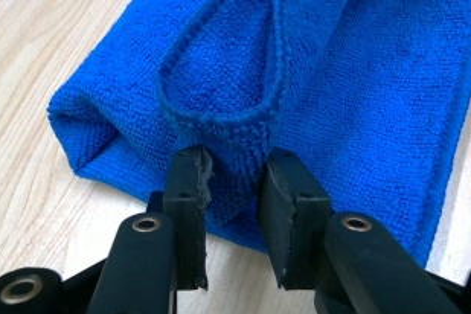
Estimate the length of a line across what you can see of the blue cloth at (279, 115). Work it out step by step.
Actual size ≈ 15.4 cm
Opposite edges: (55, 95), (458, 132)
Size in pixels = √((458 − 55)² + (132 − 95)²) = 405 px
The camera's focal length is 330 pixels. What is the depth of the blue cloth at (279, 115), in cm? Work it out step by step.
Depth = focal length × actual size / size in pixels = 330 × 15.4 / 405 = 12.5 cm
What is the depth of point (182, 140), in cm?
9.8
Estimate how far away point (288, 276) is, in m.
0.082
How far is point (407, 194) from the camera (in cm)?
11.8
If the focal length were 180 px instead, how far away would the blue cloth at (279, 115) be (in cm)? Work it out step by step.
Depth = focal length × actual size / size in pixels = 180 × 15.4 / 405 = 6.8 cm
